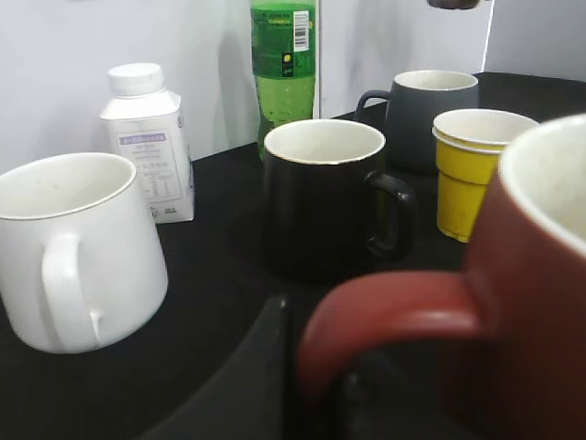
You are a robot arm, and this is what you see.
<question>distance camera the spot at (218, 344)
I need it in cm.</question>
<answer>25.8</answer>
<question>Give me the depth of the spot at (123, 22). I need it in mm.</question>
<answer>402</answer>
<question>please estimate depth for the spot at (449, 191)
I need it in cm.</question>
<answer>34.0</answer>
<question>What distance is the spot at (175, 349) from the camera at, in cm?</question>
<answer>25.6</answer>
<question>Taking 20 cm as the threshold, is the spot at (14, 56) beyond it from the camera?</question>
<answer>Yes.</answer>
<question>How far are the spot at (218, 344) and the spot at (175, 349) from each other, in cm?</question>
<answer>2.3</answer>
